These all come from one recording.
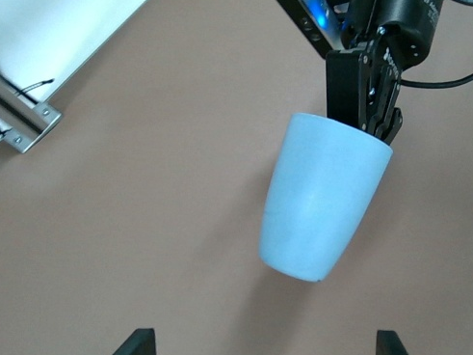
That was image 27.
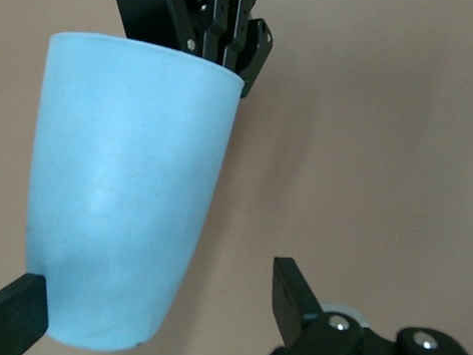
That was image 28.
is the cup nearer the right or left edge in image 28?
left
